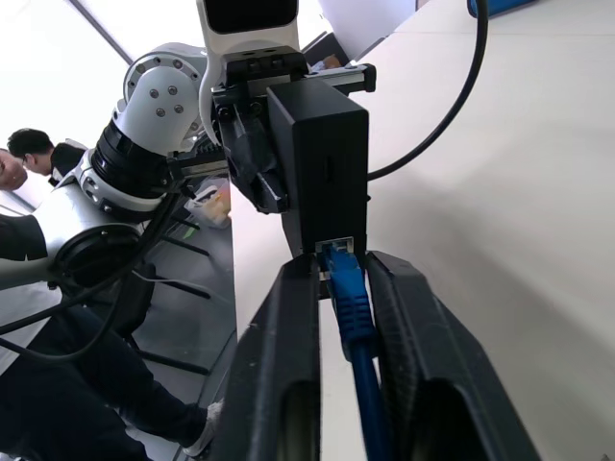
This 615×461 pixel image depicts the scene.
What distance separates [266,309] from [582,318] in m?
0.164

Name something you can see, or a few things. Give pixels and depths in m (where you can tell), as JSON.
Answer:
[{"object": "small black box", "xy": [322, 162], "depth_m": 0.096}, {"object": "blue ethernet cable", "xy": [347, 298]}]

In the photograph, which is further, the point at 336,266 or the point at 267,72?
the point at 267,72

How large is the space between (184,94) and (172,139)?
30 mm

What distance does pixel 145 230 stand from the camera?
0.914 ft

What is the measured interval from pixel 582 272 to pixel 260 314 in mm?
180

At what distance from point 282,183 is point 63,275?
0.222 meters

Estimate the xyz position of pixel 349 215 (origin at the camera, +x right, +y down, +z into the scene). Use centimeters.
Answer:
(1.3, -0.4, 10.4)

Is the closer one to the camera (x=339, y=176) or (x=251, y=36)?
(x=339, y=176)

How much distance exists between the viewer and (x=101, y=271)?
269mm

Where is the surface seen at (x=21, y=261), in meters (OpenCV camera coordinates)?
(-0.181, 0.020, 0.242)

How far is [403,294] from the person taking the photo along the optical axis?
0.073m

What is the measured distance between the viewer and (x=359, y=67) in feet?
0.637

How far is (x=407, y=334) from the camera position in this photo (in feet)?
0.211

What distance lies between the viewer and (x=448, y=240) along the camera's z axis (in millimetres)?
249

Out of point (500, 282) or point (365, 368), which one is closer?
point (365, 368)

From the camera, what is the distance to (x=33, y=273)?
248 millimetres

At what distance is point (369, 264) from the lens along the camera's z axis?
0.094 meters
